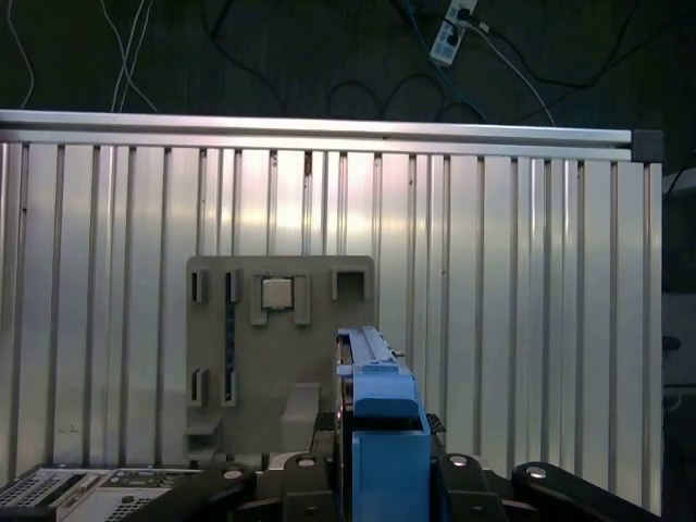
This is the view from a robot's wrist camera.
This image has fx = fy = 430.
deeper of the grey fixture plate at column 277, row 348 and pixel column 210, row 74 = pixel column 210, row 74
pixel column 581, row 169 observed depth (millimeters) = 508
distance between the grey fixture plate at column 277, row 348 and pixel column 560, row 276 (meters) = 0.335
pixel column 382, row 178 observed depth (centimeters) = 49.5
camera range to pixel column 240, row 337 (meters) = 0.476
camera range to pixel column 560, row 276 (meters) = 0.498
